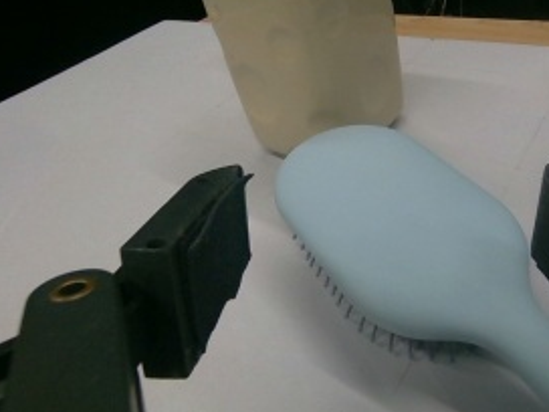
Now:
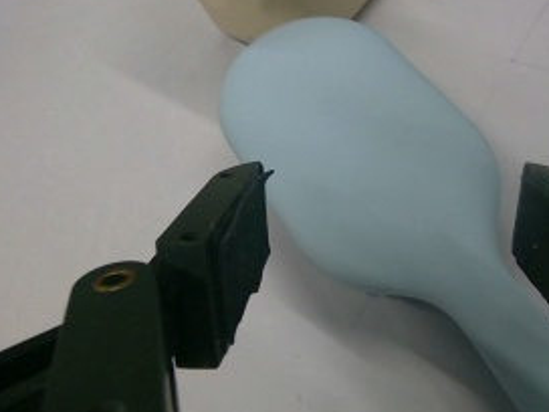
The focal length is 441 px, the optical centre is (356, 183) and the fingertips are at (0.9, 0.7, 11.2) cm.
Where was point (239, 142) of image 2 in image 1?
[287, 208]
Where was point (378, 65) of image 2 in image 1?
[413, 153]
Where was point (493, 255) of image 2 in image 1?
[531, 295]
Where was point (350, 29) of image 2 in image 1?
[382, 131]
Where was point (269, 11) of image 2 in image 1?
[313, 123]
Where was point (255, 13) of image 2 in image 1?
[301, 125]
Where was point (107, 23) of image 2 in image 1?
[159, 144]
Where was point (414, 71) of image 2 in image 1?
[442, 161]
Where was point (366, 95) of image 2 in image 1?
[404, 173]
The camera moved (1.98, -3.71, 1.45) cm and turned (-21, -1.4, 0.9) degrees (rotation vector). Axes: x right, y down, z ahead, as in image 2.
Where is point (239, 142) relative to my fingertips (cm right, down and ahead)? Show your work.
Match in image 1: (287, 208)
Lens distortion: small
Without the rotation = (287, 208) rotated by (21, 1.4, -0.9) degrees = (294, 43)
Shift in y = 43 − 142 = -99 px
Pixels from centre = 43 − 183 = -140 px
Depth = (focal length × move down − pixels from centre × move ahead) / shift = (441 × (-3.71) − (-140) × 1.45) / (-99) = (-1636.11 − (-203)) / (-99) = -1433.11 / (-99) = 14.5 cm
Right of the camera = (x − centre x) × depth / focal length = (239 − 356) × 14.5 / 441 = -3.8 cm
Down from the camera = (y − centre y) × depth / focal length = (142 − 183) × 14.5 / 441 = -1.3 cm
From the fingertips = (right, down, depth) − fingertips = (-3.8, -1.3, 14.5) − (0.9, 0.7, 11.2) = (-4.7, -2.0, 3.3) cm
Would the fingertips close on that exact spot? no
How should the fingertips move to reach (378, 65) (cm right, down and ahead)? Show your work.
Match in image 1: (413, 153)
Lens distortion: small
Without the rotation = (413, 153) rotated by (21, 1.4, -0.9) degrees = (429, -23)
Shift in y = -23 − 65 = -88 px
Pixels from centre = -23 − 183 = -206 px
Depth = (focal length × move down − pixels from centre × move ahead) / shift = (441 × (-3.71) − (-206) × 1.45) / (-88) = (-1636.11 − (-298.7)) / (-88) = -1337.41 / (-88) = 15.2 cm
Right of the camera = (x − centre x) × depth / focal length = (378 − 356) × 15.2 / 441 = 0.8 cm
Down from the camera = (y − centre y) × depth / focal length = (65 − 183) × 15.2 / 441 = -4.1 cm
From the fingertips = (right, down, depth) − fingertips = (0.8, -4.1, 15.2) − (0.9, 0.7, 11.2) = (-0.1, -4.8, 4.0) cm
Would the fingertips close on that exact spot? no
